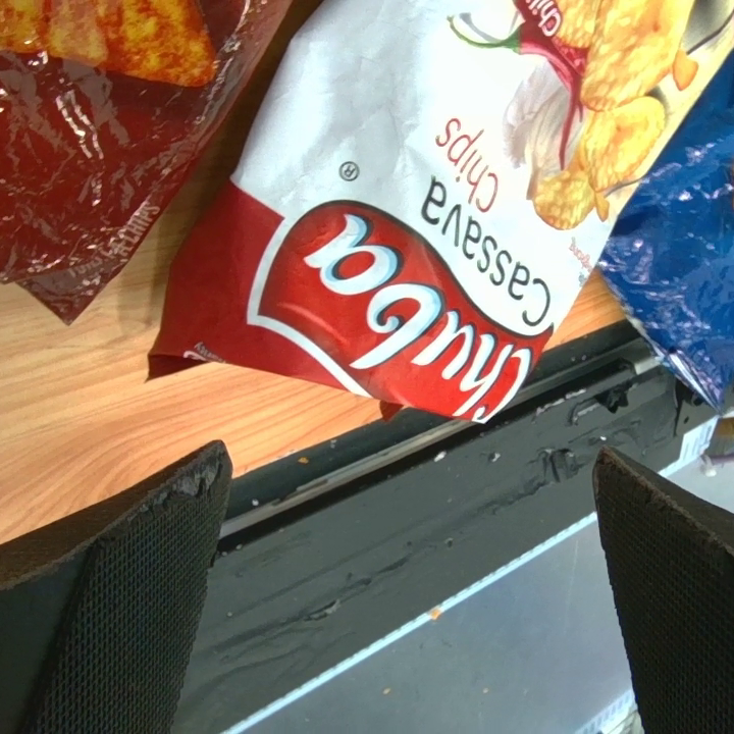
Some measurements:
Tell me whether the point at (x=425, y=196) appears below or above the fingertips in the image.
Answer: above
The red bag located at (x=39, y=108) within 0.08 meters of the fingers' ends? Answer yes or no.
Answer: no
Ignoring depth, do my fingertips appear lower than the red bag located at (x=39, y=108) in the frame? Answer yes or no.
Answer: yes
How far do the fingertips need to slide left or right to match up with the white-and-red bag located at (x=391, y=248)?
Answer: left 0.006 meters
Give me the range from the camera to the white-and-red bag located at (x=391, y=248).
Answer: 0.200 meters
